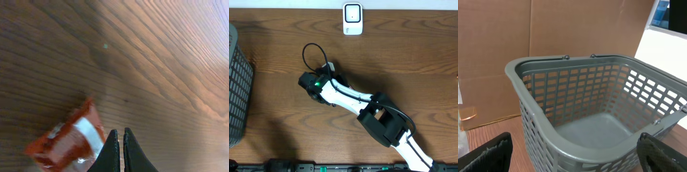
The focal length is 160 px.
The distance between the lens and the orange snack packet located at (66, 143) is 0.096m.
Looking through the camera, the spot at pixel (72, 92) is about 0.111m away.
Measured from the camera, the spot at pixel (208, 142) is 0.280m away.
The distance of the orange snack packet located at (66, 143) from the spot at pixel (208, 142) is about 0.283m.
From the lens, the spot at pixel (125, 52) is about 0.142m away.
From where the picture was taken, the spot at pixel (70, 119) is about 0.104m away.
The spot at pixel (189, 139) lies at roughly 0.230m from the camera.
The distance from the camera to the spot at pixel (119, 111) comes out to 0.139m.
